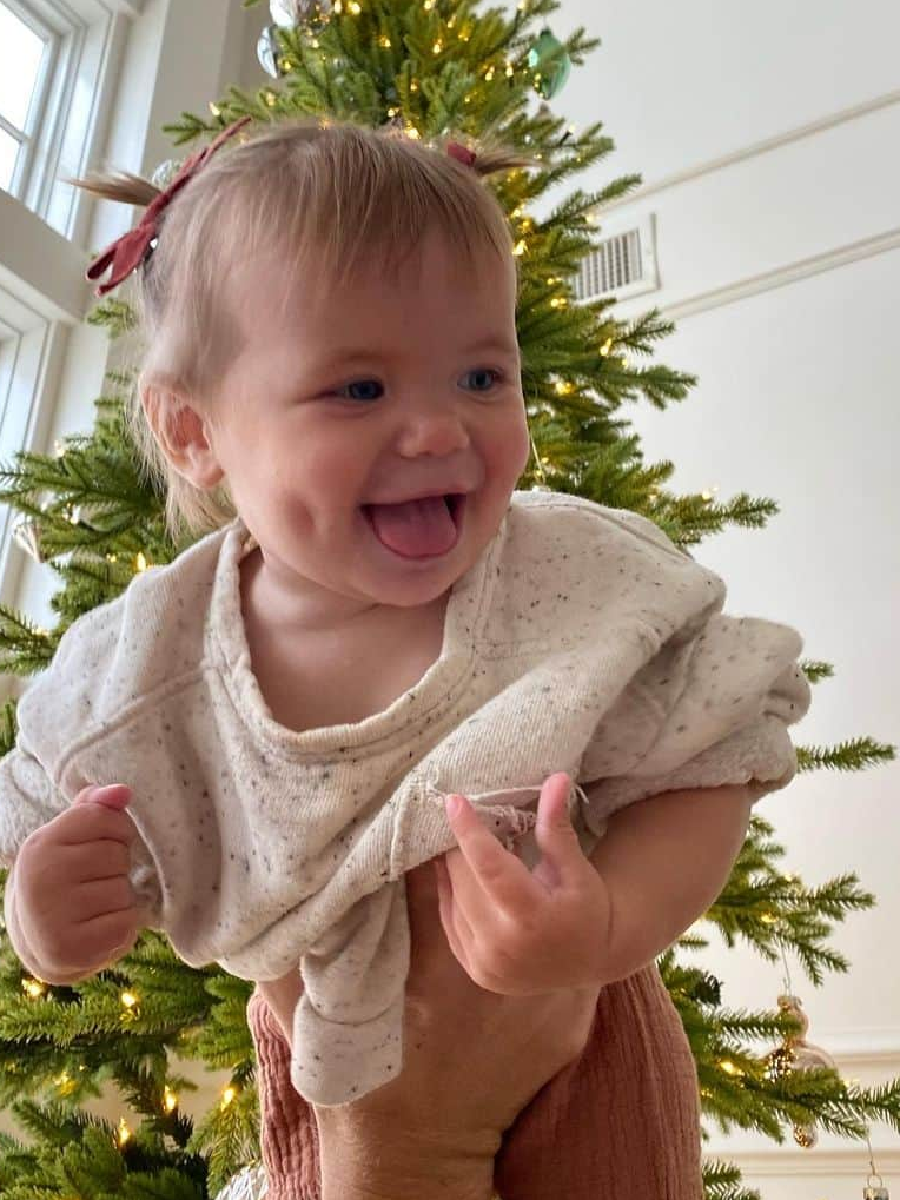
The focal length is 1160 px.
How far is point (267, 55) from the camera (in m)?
2.150
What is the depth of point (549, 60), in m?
2.172
